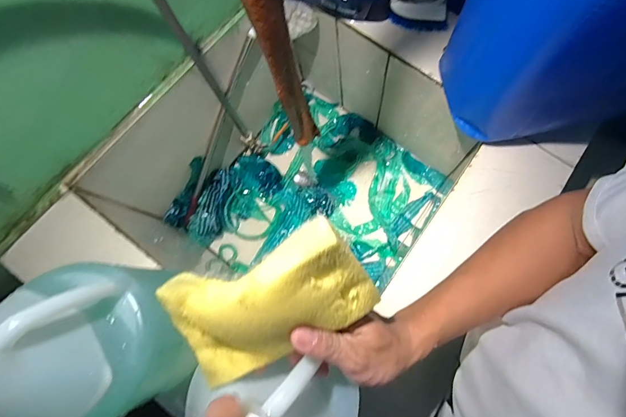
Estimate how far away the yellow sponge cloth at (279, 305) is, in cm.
24.6
